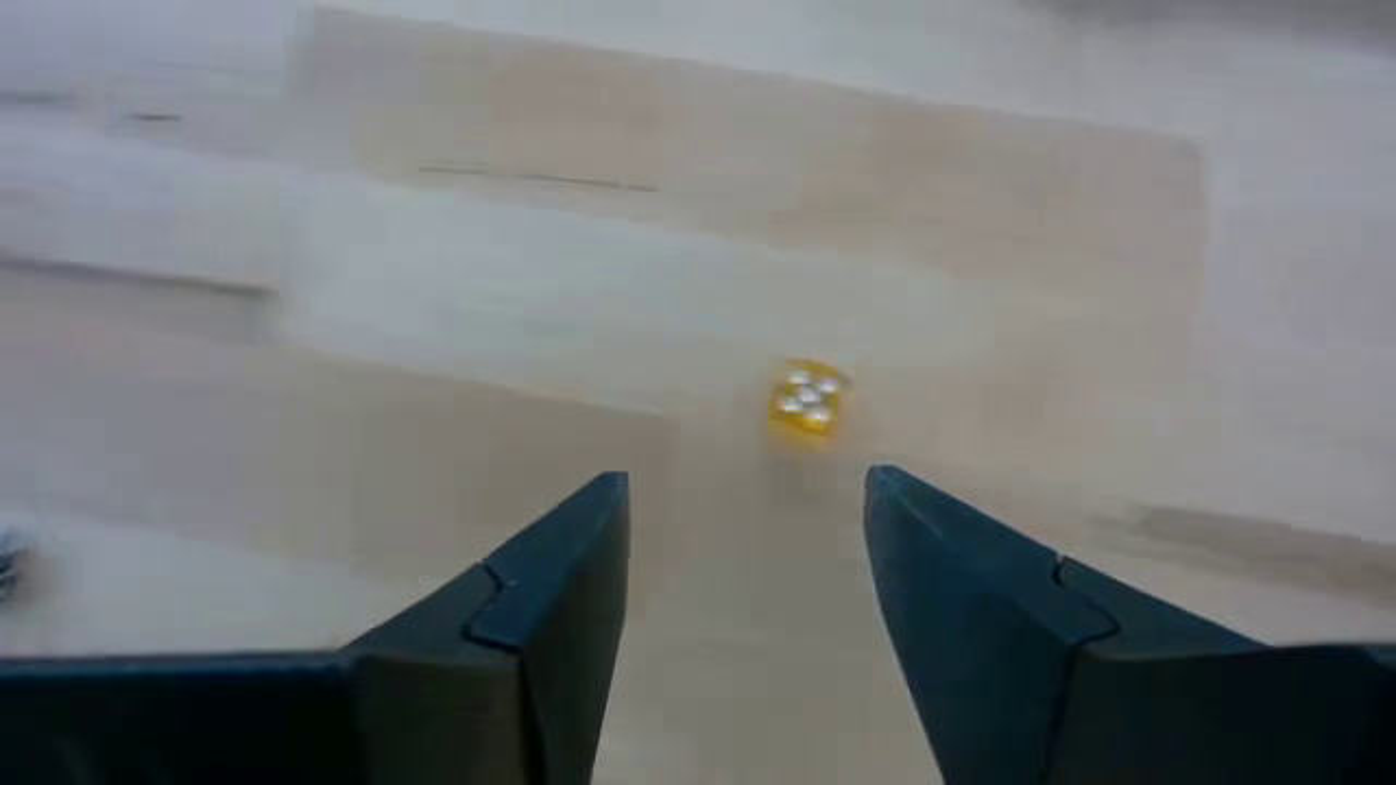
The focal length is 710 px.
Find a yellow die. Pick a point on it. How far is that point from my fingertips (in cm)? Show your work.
Where the fingertips would meet: at (763, 507), depth ≈ 10.9 cm
Yellow die: at (812, 384), depth ≈ 15.5 cm
Ahead = object depth − fingertip depth = 15.5 − 10.9 = 4.6 cm
Right of the fingertips ≈ 1.5 cm
Down from the fingertips ≈ -1.9 cm
Straight-line distance = √(ahead² + right² + down²) = √(4.6² + 1.5² + (-1.9)²) = 5.2 cm
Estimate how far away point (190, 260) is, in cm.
16.5
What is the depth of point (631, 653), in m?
0.147
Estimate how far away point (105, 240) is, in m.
0.166
